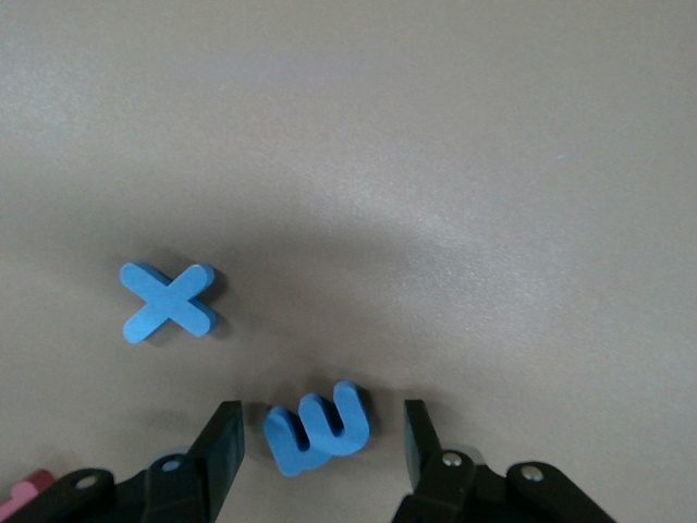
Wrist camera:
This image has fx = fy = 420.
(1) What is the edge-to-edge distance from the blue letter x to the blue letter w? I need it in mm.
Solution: 36
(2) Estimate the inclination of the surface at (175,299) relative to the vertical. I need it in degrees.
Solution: 90
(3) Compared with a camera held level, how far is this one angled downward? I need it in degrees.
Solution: 88
